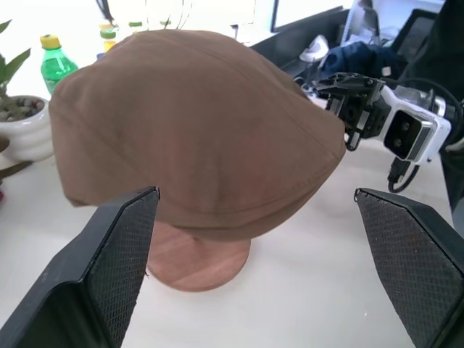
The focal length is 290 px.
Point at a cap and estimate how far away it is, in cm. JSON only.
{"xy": [196, 123], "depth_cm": 19.1}
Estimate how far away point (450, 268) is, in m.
0.061
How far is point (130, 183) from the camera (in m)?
0.200
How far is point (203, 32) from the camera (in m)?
0.237
